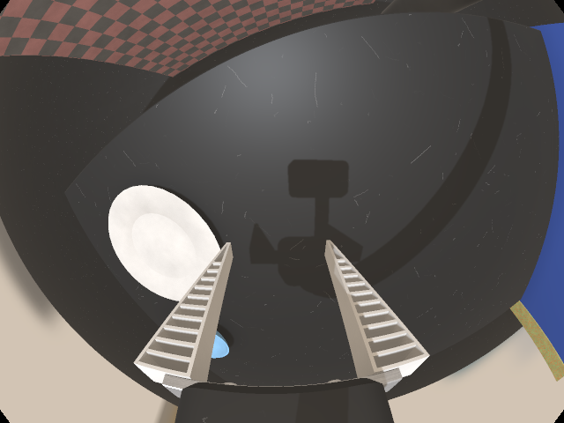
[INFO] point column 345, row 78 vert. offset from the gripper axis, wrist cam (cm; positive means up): +14
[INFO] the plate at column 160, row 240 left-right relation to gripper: left
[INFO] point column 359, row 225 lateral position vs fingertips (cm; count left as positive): -9
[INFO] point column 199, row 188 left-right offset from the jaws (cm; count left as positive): +9
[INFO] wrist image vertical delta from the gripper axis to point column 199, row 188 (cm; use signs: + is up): +2
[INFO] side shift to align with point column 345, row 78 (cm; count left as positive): -7
